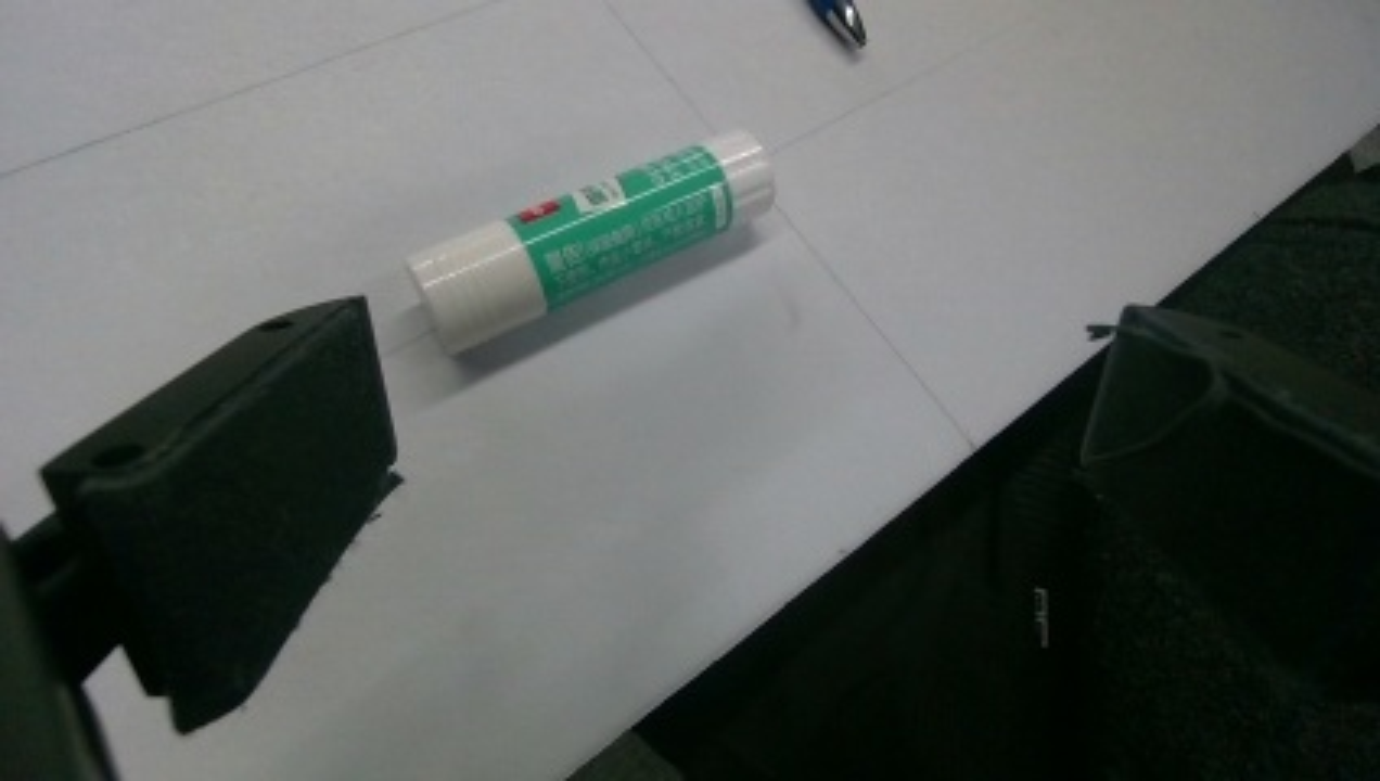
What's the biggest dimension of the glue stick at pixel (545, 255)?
9.5 cm
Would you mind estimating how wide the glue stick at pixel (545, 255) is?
2.4 cm
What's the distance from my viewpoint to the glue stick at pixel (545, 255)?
16.9 cm
